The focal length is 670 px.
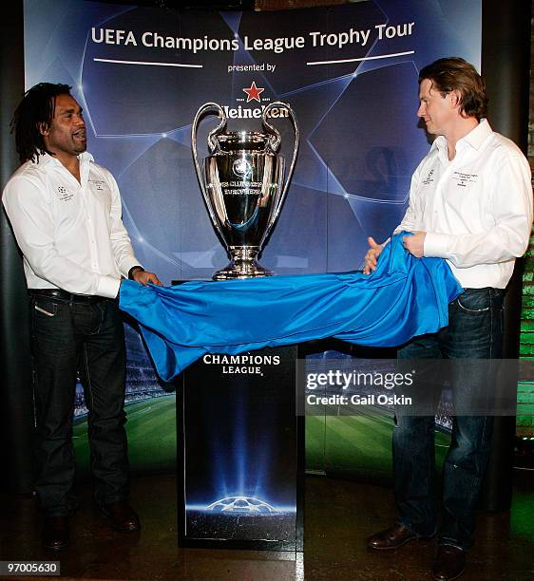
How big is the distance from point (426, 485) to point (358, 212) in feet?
4.16

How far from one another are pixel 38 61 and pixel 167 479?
2012 mm

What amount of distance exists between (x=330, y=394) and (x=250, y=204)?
118 centimetres

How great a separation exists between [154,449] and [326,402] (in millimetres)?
874

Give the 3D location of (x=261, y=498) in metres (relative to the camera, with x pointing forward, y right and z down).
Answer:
(2.37, -0.02, 0.74)

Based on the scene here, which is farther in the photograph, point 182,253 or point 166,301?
point 182,253

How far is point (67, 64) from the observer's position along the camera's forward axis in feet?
9.84

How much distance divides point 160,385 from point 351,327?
4.46 feet

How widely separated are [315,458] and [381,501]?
0.41 meters

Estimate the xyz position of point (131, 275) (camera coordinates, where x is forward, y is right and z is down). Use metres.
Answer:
(2.56, -0.52, -0.06)

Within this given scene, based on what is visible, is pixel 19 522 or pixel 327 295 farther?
pixel 19 522

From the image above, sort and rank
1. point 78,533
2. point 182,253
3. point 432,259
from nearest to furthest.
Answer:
point 432,259 < point 78,533 < point 182,253

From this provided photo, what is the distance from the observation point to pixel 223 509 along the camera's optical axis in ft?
7.81

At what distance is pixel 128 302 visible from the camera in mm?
2238

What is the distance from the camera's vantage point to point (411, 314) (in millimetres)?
2189

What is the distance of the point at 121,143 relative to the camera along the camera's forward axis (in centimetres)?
313

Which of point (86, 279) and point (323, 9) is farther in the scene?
point (323, 9)

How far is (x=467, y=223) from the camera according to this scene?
7.09ft

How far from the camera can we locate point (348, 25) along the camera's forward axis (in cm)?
303

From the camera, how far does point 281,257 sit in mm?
3188

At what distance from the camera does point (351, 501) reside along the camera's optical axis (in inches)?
117

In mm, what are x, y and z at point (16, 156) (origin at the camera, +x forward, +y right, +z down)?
(2887, -1080, -580)

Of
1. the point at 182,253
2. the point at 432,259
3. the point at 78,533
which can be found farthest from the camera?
the point at 182,253
